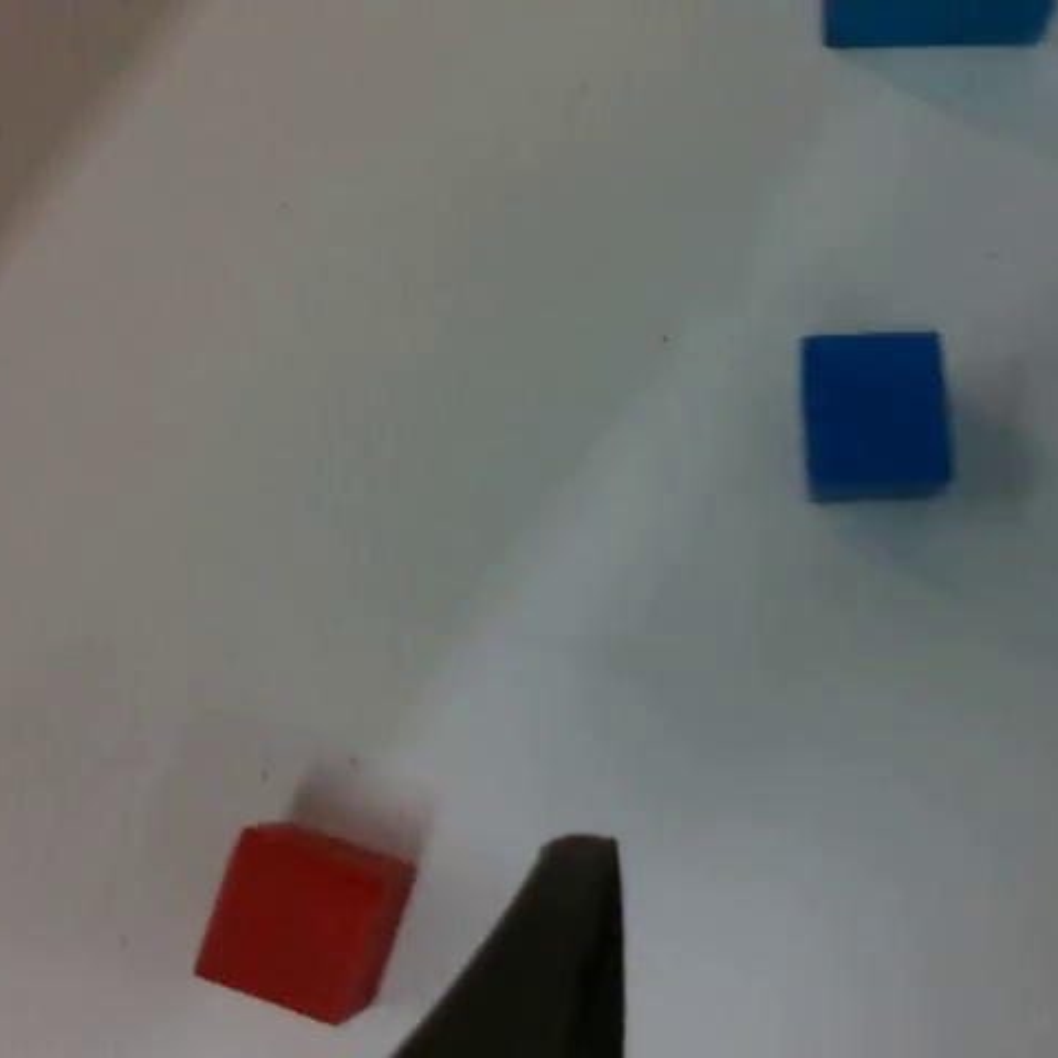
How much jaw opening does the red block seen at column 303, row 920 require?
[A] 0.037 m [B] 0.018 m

A

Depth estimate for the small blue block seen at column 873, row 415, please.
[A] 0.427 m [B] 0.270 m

B

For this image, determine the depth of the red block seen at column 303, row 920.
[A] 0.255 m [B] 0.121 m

A

